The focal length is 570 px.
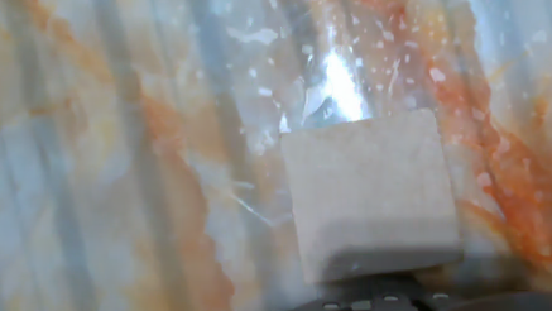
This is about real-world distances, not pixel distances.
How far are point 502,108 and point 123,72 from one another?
0.599 ft

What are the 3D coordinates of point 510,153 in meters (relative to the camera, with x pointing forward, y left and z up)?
(0.262, -0.109, 0.001)

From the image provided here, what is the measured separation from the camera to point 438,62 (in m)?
0.267

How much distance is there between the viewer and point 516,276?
0.854 feet

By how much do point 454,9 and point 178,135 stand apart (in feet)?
0.475

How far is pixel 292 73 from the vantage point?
0.275 m

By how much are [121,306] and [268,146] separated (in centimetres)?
10.5

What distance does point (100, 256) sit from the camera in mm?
282

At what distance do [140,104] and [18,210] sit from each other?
80 millimetres

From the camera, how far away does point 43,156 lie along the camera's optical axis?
0.287 m

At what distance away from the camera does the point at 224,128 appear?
0.278 metres

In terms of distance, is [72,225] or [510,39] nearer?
[510,39]

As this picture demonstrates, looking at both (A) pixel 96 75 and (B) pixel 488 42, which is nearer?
(B) pixel 488 42

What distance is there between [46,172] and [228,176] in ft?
0.296

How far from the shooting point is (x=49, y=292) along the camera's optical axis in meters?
0.285

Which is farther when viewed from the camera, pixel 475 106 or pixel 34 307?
pixel 34 307

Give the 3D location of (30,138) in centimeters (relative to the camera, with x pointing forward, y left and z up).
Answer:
(28.8, 12.1, 0.8)

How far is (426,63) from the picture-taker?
268 mm

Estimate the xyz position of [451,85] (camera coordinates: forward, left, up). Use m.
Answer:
(0.266, -0.083, 0.033)

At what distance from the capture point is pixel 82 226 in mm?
284

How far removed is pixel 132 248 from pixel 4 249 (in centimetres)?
6.4
